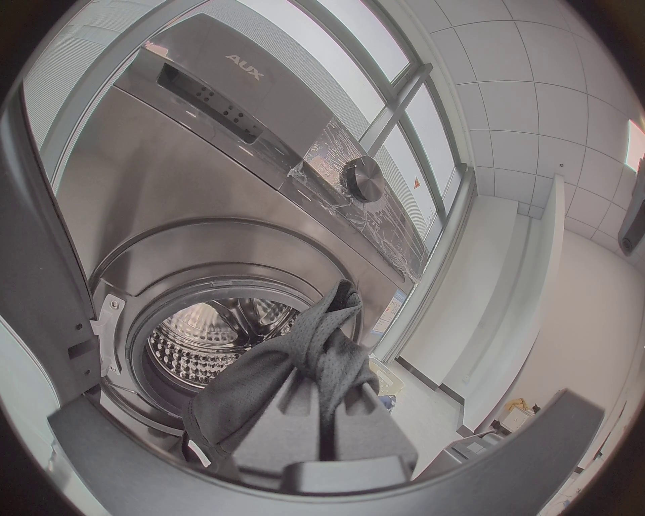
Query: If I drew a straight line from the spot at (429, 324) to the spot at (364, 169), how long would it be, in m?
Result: It comes to 2.484 m.
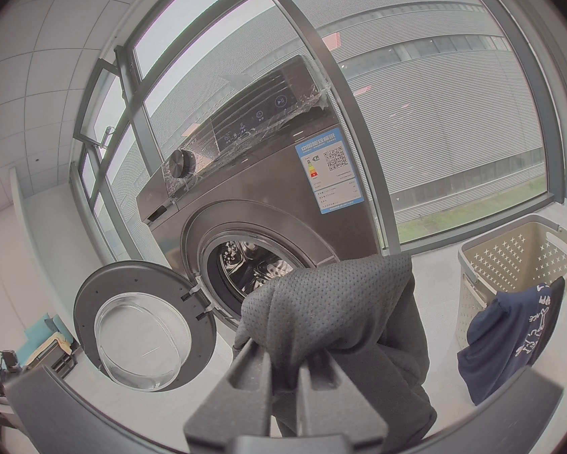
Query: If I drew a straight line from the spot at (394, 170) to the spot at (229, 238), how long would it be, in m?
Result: It comes to 0.940 m.
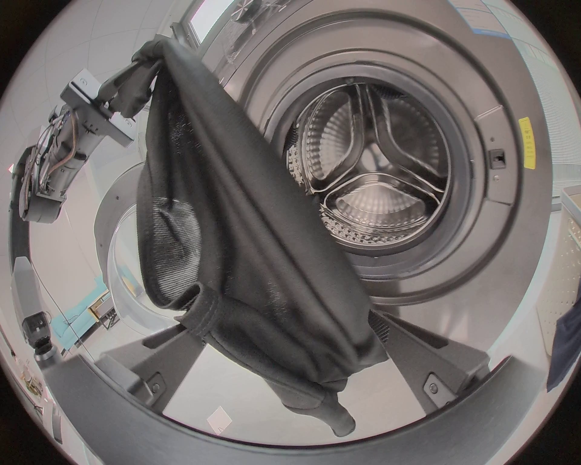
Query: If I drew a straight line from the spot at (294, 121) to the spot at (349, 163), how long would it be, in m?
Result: It comes to 0.265 m.
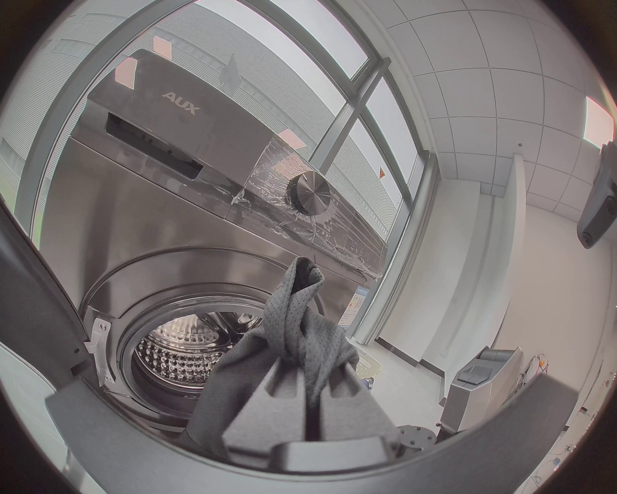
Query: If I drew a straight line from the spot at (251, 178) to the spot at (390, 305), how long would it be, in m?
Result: It comes to 2.314 m.
